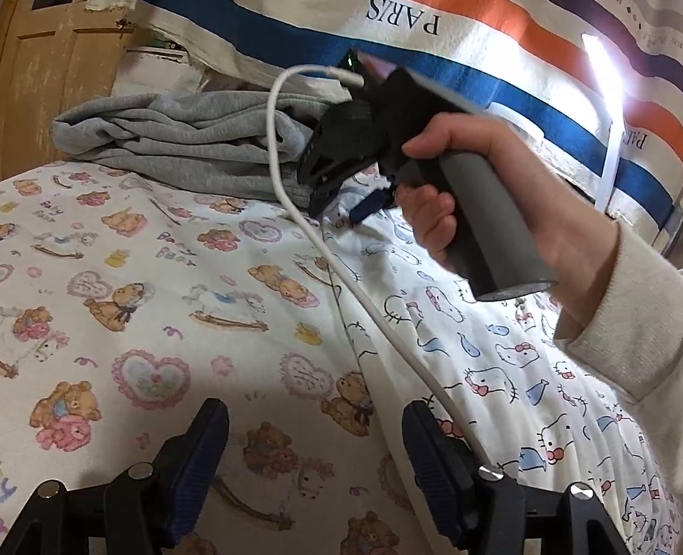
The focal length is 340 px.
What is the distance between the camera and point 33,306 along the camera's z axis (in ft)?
0.402

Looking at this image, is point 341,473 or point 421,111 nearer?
point 341,473

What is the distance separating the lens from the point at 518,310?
0.374m

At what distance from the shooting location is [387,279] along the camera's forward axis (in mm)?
296

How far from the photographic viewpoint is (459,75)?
0.408 metres

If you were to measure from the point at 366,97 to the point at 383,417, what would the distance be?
0.198 metres

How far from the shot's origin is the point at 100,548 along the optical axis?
0.061m

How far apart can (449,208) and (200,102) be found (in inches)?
10.59

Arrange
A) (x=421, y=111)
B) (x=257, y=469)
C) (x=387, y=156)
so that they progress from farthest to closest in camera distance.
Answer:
1. (x=387, y=156)
2. (x=421, y=111)
3. (x=257, y=469)

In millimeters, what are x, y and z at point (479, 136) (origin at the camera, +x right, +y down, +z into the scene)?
(76, -79, 164)

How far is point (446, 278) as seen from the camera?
36.0 cm

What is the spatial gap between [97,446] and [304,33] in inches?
17.33

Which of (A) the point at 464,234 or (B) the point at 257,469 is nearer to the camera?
(B) the point at 257,469

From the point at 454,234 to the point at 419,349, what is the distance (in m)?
0.073

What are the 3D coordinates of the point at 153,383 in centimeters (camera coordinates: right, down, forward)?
(-8.3, 4.5, 12.7)

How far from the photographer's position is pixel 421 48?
37.6 cm

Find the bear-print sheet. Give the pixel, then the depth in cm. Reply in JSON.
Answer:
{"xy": [38, 291], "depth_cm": 13.2}

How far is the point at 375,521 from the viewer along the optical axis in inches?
4.55
